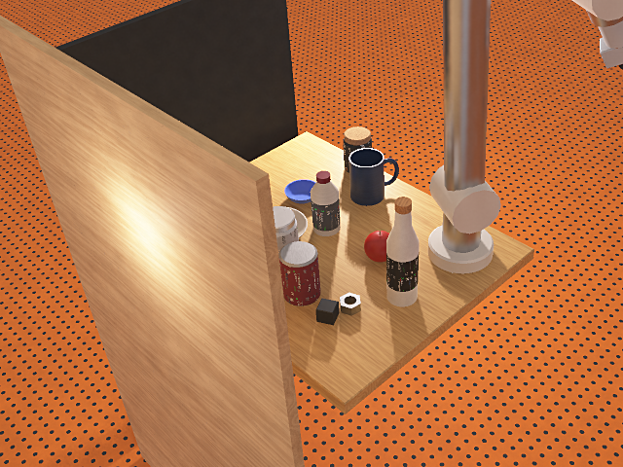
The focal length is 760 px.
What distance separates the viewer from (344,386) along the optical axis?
1.317 m

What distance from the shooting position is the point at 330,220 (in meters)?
1.614

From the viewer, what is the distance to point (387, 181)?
1.734m

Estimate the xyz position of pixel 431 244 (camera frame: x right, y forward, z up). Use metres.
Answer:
(0.246, 1.542, -0.023)

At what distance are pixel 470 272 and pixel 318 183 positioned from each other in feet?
1.184

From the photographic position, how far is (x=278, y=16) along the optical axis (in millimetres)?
1811

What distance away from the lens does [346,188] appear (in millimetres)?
1774

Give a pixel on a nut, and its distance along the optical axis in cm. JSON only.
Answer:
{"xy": [350, 307], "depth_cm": 143.7}

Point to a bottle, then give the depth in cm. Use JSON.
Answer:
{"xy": [402, 257], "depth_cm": 137.9}

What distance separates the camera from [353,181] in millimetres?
1691

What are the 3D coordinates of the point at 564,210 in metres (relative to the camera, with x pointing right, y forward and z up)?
(0.954, 2.842, 0.086)

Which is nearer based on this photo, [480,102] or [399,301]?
[480,102]

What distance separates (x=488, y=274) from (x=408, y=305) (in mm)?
185

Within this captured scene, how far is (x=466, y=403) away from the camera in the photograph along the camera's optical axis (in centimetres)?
218.2

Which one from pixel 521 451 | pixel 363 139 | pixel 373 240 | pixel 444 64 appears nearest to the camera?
pixel 444 64

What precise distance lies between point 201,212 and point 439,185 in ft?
1.938

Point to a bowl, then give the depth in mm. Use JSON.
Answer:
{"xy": [299, 191], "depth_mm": 1768}

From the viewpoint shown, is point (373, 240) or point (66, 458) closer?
point (373, 240)

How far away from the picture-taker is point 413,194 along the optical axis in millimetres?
1739

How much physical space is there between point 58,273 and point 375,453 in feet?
4.458
